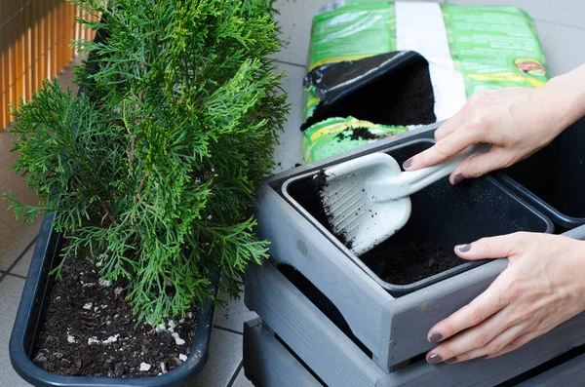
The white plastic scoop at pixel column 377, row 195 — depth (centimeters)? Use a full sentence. The white plastic scoop at pixel column 377, row 195 appears at a camera distance of 97.7 centimetres.
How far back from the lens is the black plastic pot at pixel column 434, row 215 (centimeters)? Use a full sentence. The depth of the black plastic pot at pixel column 434, row 215 is 102.4 centimetres.
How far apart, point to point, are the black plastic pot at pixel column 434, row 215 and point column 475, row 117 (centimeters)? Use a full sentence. Measured in 3D, the distance from the black plastic pot at pixel column 434, row 215 to point column 475, row 117 is 11.7 centimetres.
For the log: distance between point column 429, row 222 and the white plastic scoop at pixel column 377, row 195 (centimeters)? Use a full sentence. Measured in 3D, the distance from point column 429, row 222 to the white plastic scoop at pixel column 377, row 195 is 7.7 centimetres.
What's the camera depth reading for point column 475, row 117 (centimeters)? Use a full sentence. Point column 475, row 117 lies at roughly 94.8 centimetres from the camera.
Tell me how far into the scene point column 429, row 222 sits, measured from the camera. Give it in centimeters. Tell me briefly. Point column 429, row 222 is at a depth of 102.9 centimetres.
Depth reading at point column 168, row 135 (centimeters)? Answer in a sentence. The distance from the camera to point column 168, row 135 comes out to 86.4 centimetres.
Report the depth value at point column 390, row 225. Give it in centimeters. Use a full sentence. The camera sees point column 390, row 225 at a depth of 98.7 centimetres.
